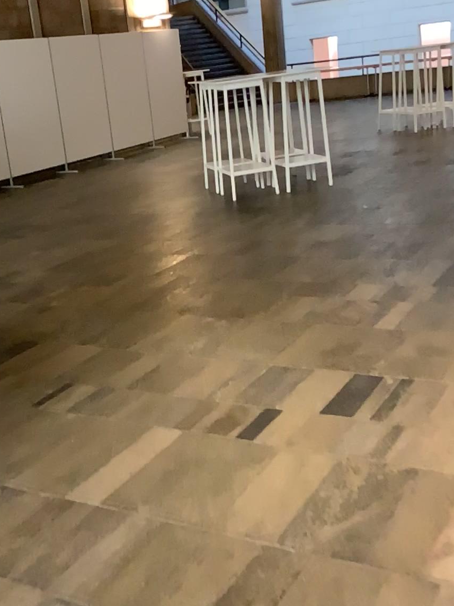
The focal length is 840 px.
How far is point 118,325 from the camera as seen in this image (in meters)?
4.75

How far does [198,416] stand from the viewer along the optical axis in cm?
352

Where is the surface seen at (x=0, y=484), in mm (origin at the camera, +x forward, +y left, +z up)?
(3093, 838, -670)

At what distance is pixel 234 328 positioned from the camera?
4541mm

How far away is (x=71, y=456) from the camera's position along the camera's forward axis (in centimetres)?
327

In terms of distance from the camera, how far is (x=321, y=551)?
2522 mm

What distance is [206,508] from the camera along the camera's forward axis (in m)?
2.81

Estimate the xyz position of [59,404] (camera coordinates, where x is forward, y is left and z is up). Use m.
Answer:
(3.76, 0.75, -0.46)

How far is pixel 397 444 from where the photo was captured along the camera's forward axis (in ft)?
10.2

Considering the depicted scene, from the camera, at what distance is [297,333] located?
4.40m

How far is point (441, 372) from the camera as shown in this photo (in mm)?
3707
